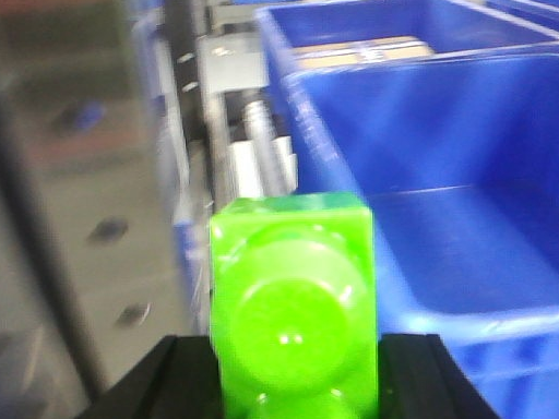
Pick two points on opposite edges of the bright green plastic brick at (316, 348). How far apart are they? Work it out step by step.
True size ≈ 3.1 cm
Edges: (216, 350), (376, 347)
Size in pixels = √((376 − 216)² + (350 − 347)²) = 160 px
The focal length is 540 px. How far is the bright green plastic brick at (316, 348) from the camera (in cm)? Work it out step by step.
Distance from the camera = focal length × true size / size in pixels = 540 × 3.1 / 160 = 10.5 cm
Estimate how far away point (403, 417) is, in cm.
8.9
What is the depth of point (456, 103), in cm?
60.6
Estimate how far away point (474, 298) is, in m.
0.496
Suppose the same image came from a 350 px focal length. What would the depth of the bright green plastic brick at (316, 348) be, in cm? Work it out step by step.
Distance from the camera = focal length × true size / size in pixels = 350 × 3.1 / 160 = 6.8 cm
